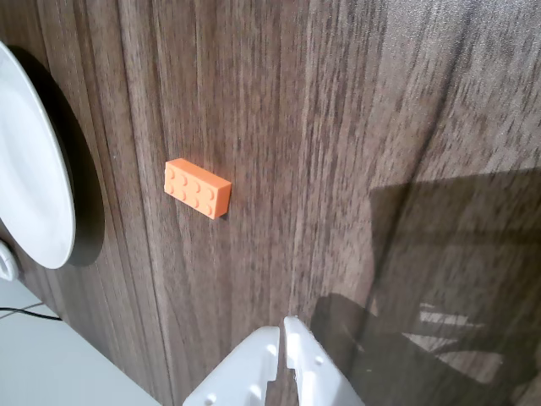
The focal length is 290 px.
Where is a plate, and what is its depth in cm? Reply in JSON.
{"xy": [35, 173], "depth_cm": 25.7}
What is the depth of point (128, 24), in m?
0.146
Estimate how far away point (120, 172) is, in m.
0.196
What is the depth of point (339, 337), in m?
0.144
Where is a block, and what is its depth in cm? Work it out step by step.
Pixel: (197, 187)
Opposite edges: (165, 169), (228, 204)
Apparent span = √((228 - 165)² + (204 - 169)²) = 72 px
Real span ≈ 3.7 cm
Depth = focal length · real span / apparent span = 290 · 3.7 / 72 = 14.9 cm
